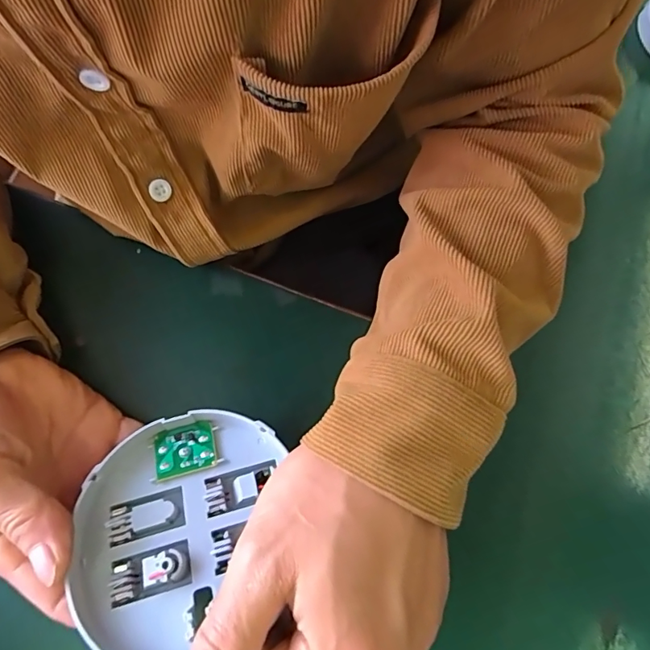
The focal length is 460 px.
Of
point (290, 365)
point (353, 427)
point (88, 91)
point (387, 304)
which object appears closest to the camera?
point (353, 427)

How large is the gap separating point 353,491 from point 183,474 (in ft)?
0.308

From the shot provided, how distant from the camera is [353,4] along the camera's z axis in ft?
0.584

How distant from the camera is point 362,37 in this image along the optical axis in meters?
0.184

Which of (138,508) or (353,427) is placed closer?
(353,427)

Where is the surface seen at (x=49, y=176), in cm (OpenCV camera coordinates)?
(-14.8, -8.0, 24.4)

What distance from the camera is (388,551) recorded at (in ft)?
0.570

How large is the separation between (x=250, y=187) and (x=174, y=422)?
0.141 meters

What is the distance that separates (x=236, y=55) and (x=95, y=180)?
12.0 centimetres

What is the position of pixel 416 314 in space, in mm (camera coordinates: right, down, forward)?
(43, -5, 218)

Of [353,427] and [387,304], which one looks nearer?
[353,427]

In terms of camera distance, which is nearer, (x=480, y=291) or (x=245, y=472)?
(x=480, y=291)

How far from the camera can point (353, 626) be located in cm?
16.3

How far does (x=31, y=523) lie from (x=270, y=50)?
0.216m

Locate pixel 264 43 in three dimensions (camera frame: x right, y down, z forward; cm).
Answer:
(-2.4, -11.0, 17.7)

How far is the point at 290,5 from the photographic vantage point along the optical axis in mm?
164

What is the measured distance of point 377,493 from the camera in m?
0.178

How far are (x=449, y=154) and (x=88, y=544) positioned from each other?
26.2 cm

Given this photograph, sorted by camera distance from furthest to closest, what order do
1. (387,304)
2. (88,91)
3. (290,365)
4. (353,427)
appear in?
(290,365) → (387,304) → (88,91) → (353,427)

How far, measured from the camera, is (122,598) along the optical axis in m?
0.201

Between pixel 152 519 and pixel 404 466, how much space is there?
0.399 feet

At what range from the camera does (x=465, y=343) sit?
193mm

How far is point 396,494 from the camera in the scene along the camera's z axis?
18.0 cm
